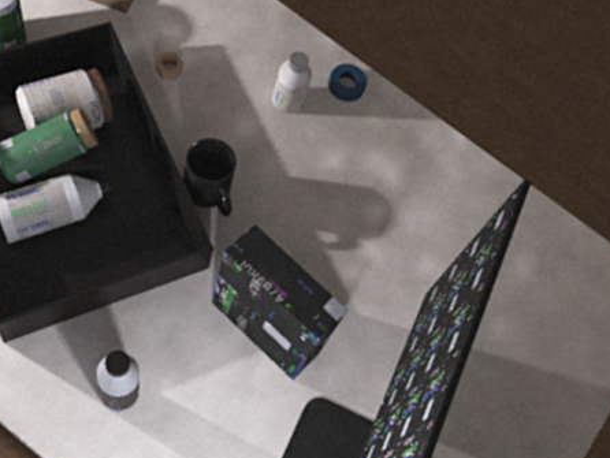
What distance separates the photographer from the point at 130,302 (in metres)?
1.232

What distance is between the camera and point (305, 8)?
8.263 feet

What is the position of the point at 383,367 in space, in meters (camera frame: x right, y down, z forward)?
(0.113, 0.198, 1.259)

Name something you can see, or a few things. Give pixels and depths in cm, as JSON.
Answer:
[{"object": "bottle", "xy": [118, 382], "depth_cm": 105.6}]

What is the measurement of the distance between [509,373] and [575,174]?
1.292m

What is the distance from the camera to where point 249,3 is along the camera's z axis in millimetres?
1486

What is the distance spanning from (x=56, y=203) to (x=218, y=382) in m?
0.331

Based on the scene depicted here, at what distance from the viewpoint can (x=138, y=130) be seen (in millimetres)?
1344

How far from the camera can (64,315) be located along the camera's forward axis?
1184 millimetres

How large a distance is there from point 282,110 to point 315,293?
0.421 m

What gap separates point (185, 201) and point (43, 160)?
202 mm

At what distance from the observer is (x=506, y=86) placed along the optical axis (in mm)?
2530

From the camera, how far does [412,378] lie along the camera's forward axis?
3.226 ft

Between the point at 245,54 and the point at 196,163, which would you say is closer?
the point at 196,163

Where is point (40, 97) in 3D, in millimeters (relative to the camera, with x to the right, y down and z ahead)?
(-374, -185, 1240)

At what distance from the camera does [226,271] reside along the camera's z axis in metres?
1.125
